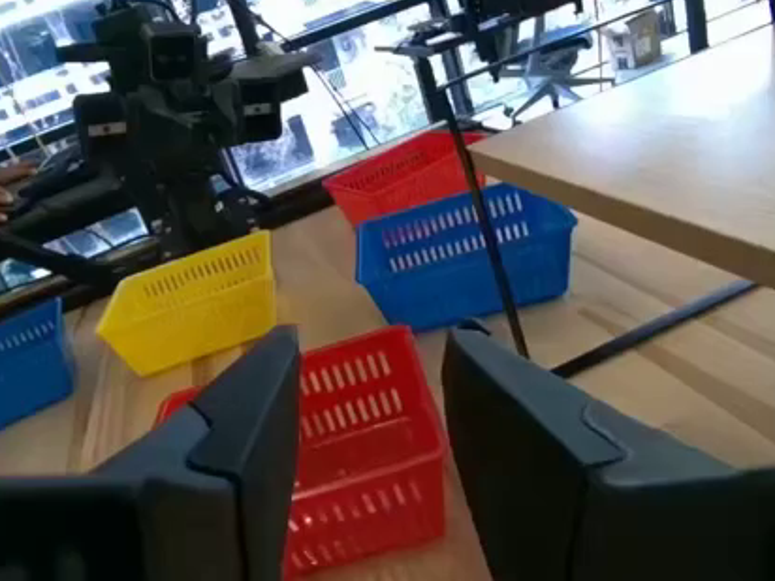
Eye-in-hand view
<question>Quick one: lateral offset from the jaws to the yellow basket seen at x=190, y=307? Reply in plain English.</question>
<answer>Lining my fingers up with the yellow basket seen at x=190, y=307 takes a sideways move of 4.5 inches left.</answer>
<question>How much farther forward along the approach axis is the yellow basket seen at x=190, y=307 than the fingertips? Reply in plain English.</question>
<answer>The yellow basket seen at x=190, y=307 lies ahead of the gripper tips, along the gripper axis, by 13.9 inches.</answer>
<question>vertical distance from gripper axis to the red basket seen at x=367, y=508 (tool frame)? Reply in plain English.</question>
<answer>Measured in the wrist cam image, the red basket seen at x=367, y=508's vertical distance from the end effector's aim line is 5.8 inches down.</answer>
<question>What is the remaining forward travel for the fingers to reach the red basket seen at x=367, y=508? Reply in plain English.</question>
<answer>Only counting the approach direction, the red basket seen at x=367, y=508 is forward of the fingertip plane by 4.6 inches.</answer>
